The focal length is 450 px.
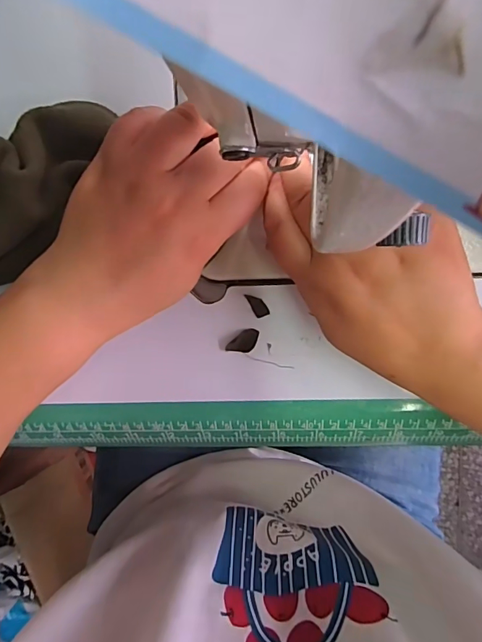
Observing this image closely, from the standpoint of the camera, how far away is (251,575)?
0.294 metres

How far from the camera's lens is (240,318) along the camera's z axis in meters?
0.281

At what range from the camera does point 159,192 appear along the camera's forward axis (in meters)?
0.206

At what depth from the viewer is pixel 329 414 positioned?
288mm

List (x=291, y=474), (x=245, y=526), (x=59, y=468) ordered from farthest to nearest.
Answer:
(x=59, y=468) > (x=291, y=474) > (x=245, y=526)

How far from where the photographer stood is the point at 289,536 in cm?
31.8

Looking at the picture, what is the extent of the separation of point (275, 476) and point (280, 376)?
0.592 feet

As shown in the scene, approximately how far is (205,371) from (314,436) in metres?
0.085

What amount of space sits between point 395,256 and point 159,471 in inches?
14.25

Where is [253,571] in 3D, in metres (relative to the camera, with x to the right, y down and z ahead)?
(0.008, 0.165, 0.297)

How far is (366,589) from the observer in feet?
0.879

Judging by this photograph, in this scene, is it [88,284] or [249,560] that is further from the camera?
[249,560]

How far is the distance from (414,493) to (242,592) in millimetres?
260

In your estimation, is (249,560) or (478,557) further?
(478,557)

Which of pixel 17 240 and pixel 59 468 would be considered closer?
pixel 17 240

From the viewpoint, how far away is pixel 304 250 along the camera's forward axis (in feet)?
0.726

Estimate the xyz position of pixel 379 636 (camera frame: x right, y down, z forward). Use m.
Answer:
(0.074, 0.169, 0.242)

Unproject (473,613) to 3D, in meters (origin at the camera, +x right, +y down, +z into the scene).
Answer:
(0.124, 0.157, 0.242)

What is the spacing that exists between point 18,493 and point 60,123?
2.440ft

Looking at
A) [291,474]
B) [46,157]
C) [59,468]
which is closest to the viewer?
[46,157]

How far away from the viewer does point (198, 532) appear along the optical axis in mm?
317

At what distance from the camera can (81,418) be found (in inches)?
11.99

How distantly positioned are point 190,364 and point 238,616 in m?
0.151
